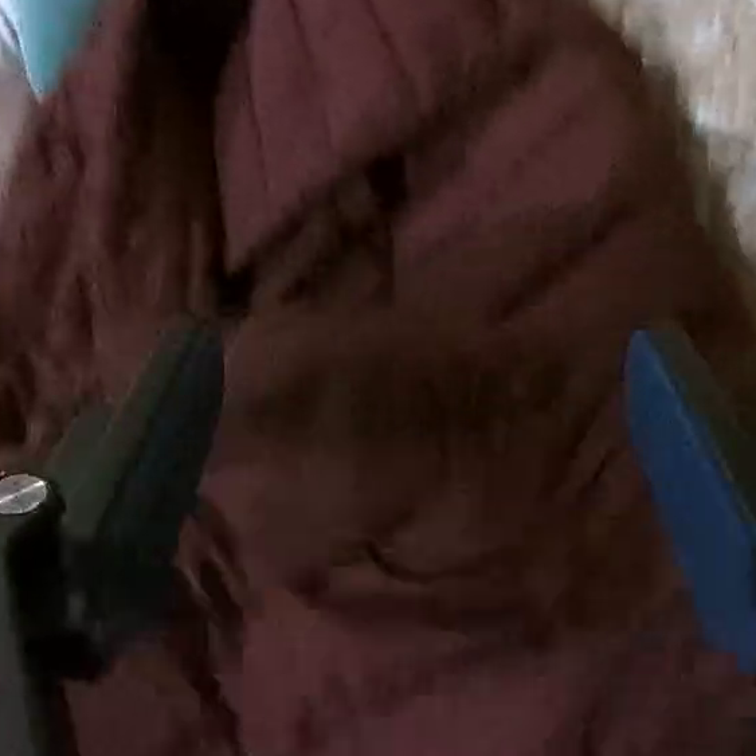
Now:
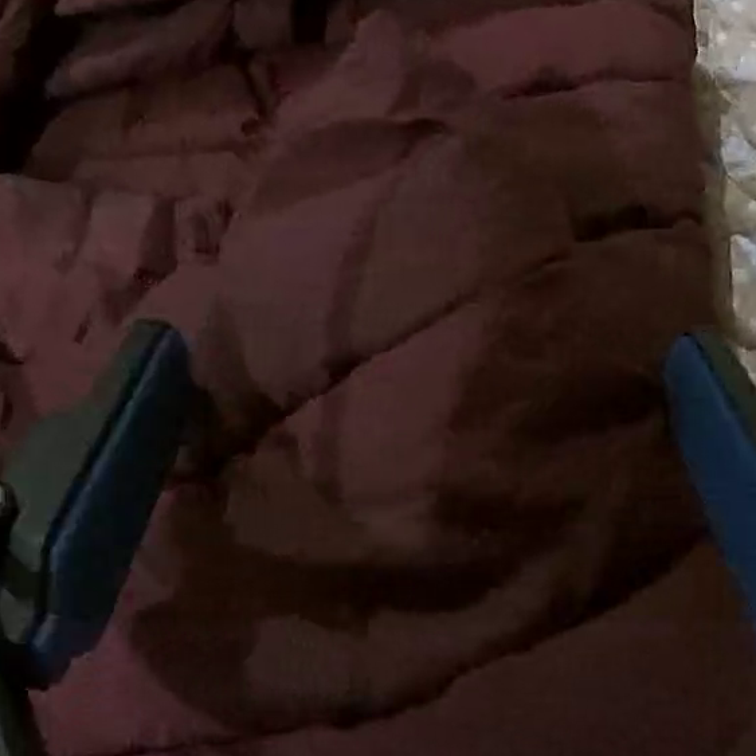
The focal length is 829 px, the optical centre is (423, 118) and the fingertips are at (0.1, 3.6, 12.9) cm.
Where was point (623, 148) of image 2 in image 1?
[598, 168]
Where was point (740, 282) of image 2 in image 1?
[741, 219]
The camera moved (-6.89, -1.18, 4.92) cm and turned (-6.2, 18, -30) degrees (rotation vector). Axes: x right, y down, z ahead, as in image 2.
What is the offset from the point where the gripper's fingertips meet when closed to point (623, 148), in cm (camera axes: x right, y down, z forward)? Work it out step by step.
Match in image 1: (598, 168)
Lens distortion: small
Without the rotation = (598, 168) rotated by (6.2, -18, 30) degrees = (321, 94)
Shift in x = 321 - 623 = -302 px
Pixels from centre = 321 - 423 = -102 px
Depth = (focal length · move right - pixels from centre · move ahead) / shift = (829 · (-6.89) - (-102) · 4.92) / (-302) = (-5711.81 - (-501.84)) / (-302) = -5209.97 / (-302) = 17.3 cm
Right of the camera = (x - centre x) · depth / focal length = (623 - 423) · 17.3 / 829 = 4.2 cm
Down from the camera = (y - centre y) · depth / focal length = (148 - 118) · 17.3 / 829 = 0.6 cm
Offset = (right, down, depth) - fingertips = (4.2, 0.6, 17.3) - (0.1, 3.6, 12.9) = (4.1, -3.0, 4.4) cm
Between the fingers? no
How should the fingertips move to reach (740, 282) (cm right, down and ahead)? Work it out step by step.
Match in image 1: (741, 219)
Lens distortion: large, but it has little effect on this depth
Without the rotation = (741, 219) rotated by (6.2, -18, 30) degrees = (412, 200)
Shift in x = 412 - 740 = -328 px
Pixels from centre = 412 - 423 = -11 px
Depth = (focal length · move right - pixels from centre · move ahead) / shift = (829 · (-6.89) - (-11) · 4.92) / (-328) = (-5711.81 - (-54.12)) / (-328) = -5657.69 / (-328) = 17.2 cm
Right of the camera ≈ 7.1 cm
Down from the camera ≈ 3.7 cm
Offset = (right, down, depth) - fingertips = (7.1, 3.7, 17.2) - (0.1, 3.6, 12.9) = (7.0, 0.1, 4.3) cm
Between the fingers? no
